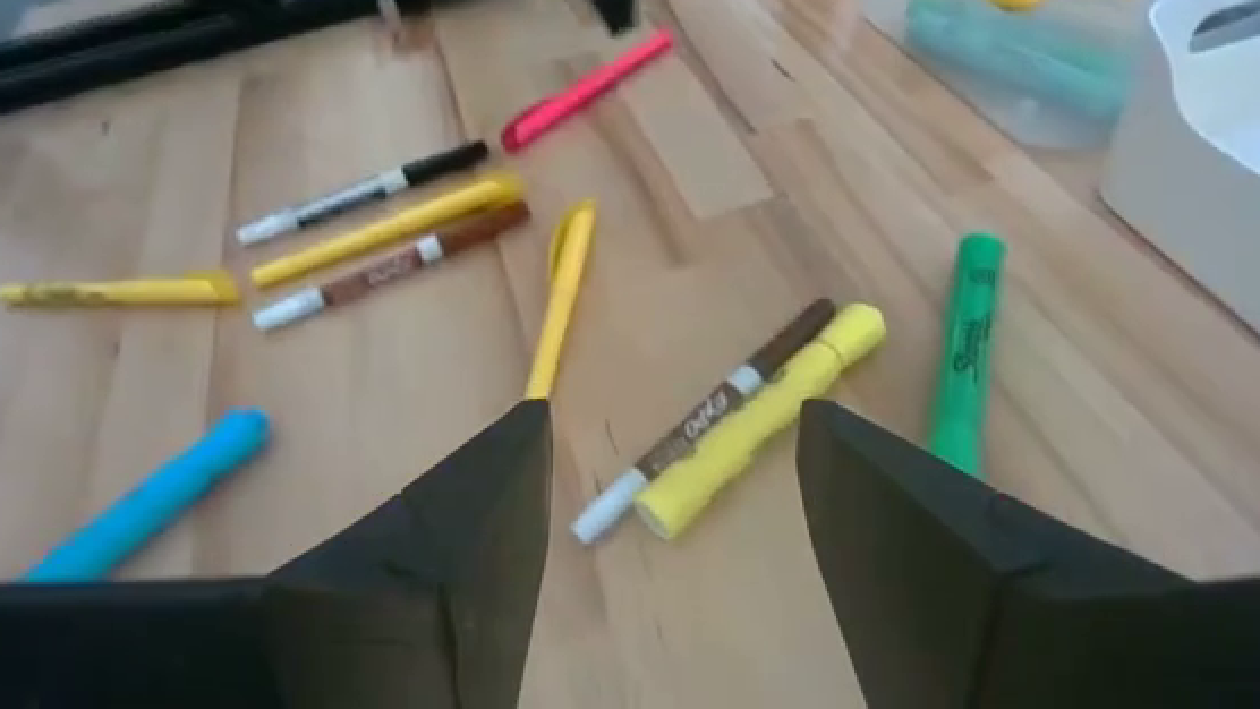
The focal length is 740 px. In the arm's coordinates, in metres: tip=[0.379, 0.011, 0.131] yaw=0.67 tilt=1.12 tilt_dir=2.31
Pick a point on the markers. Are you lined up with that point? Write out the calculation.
Markers: at (755, 420)
Going straight down, the gripper lands at: (719, 705)
Offset right in the image: about 0.021 m
Offset up in the image: about 0.088 m
Image right, in the arm's axes = (cos(yaw), sin(yaw)) = (cos(0.67), sin(0.67)) = (0.784, 0.621)
Image up, in the arm's axes = (-sin(yaw), cos(yaw)) = (-0.621, 0.784)
Move = offset right * image right + offset up * image up = 0.021 * (0.784, 0.621) + 0.088 * (-0.621, 0.784) = (-0.038, 0.082) m
New position = tip + move = (0.379, 0.011) + (-0.038, 0.082) = (0.341, 0.093) m
Length of the move = sqrt((-0.038)^2 + 0.082^2) = 0.090 m
Lined up (within 0.02 m)? 0.090 >= 0.02, so no
